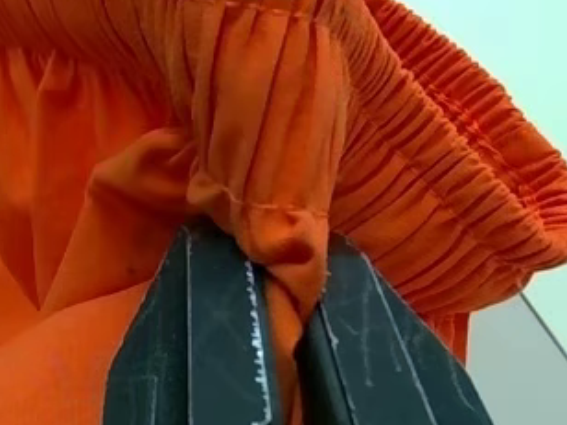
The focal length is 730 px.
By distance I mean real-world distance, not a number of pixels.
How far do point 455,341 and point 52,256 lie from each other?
71 millimetres

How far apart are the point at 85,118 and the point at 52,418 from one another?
0.156ft

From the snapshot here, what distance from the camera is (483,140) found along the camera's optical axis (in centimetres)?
12.0

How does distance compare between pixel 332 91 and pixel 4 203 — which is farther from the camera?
pixel 4 203

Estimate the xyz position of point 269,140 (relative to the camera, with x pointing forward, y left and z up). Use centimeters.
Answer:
(7.4, 0.1, 0.7)

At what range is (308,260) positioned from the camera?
73mm

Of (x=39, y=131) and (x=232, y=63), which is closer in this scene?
(x=232, y=63)

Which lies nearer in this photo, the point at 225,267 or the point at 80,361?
the point at 225,267

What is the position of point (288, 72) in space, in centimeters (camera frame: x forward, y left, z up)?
(7.3, 0.0, 1.4)

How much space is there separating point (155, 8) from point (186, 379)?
42mm

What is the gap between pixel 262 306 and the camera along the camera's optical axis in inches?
2.72

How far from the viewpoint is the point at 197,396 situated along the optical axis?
0.062 m

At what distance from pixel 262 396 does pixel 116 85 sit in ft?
0.207

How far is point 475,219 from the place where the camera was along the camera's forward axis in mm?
100

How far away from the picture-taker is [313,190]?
7.5 cm

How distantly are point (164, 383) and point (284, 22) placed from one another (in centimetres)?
3.7

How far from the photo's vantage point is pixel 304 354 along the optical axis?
0.230 ft

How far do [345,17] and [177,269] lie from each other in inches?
1.24

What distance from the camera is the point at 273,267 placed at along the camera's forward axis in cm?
7.3

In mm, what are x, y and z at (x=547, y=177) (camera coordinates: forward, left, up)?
(120, -42, 6)

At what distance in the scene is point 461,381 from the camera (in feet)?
0.224
